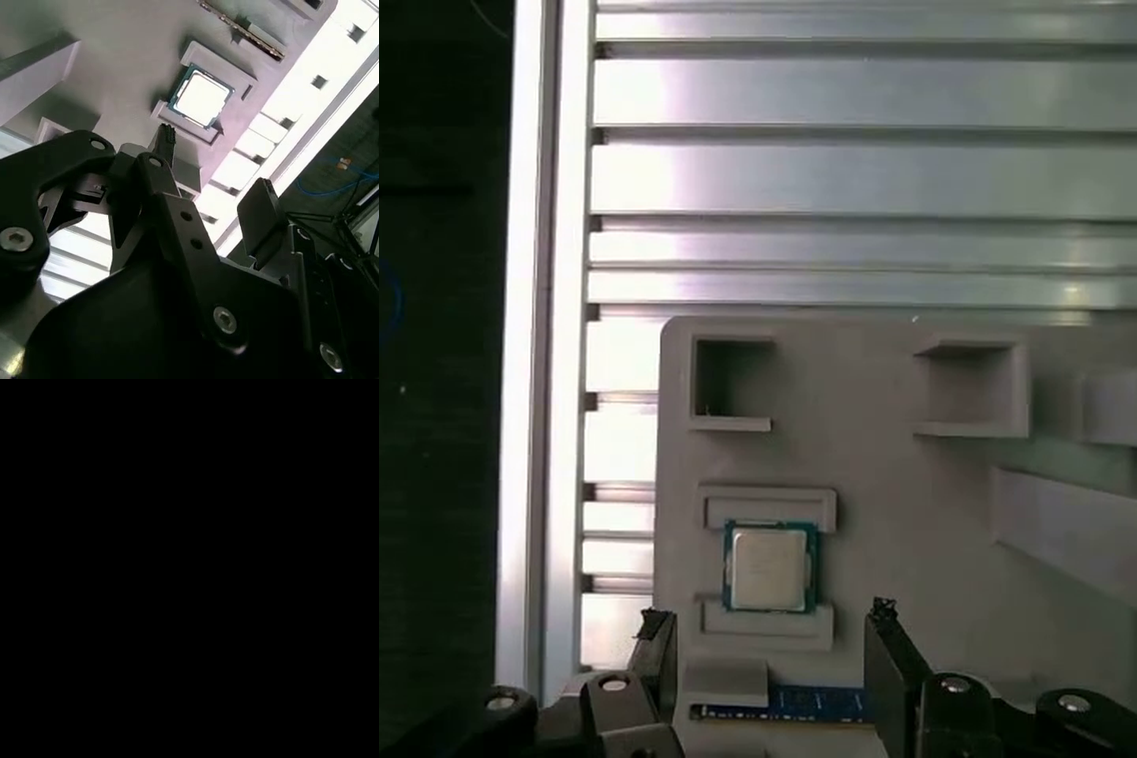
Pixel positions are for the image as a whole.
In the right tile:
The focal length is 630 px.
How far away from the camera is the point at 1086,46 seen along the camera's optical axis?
0.283 meters

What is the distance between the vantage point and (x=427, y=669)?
43.41 inches

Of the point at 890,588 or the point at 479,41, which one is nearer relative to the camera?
the point at 890,588

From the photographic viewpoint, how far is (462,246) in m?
1.142

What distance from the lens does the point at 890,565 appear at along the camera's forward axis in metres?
0.265

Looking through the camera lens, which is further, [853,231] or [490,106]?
[490,106]

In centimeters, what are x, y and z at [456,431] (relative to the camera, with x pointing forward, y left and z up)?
(112.6, 55.4, -9.7)

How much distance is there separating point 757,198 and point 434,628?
3.768 ft

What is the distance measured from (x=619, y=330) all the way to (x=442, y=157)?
1096 millimetres

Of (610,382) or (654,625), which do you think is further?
(610,382)

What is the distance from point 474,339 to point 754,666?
1.038m

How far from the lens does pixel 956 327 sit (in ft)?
0.910

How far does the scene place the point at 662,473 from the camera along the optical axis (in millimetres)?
267

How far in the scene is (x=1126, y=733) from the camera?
9.4cm

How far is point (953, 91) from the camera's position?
0.282m

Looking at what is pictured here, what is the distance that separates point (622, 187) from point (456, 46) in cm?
115.4

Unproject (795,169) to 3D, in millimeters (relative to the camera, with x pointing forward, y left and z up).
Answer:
(280, -16, 93)
